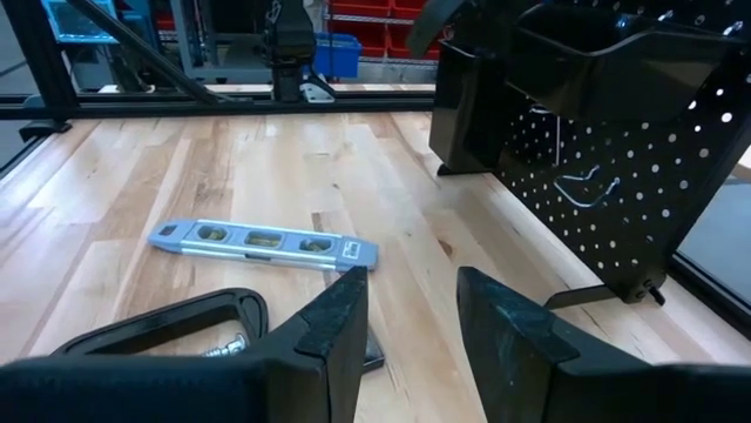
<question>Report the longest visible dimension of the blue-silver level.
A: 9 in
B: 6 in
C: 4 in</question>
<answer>A</answer>
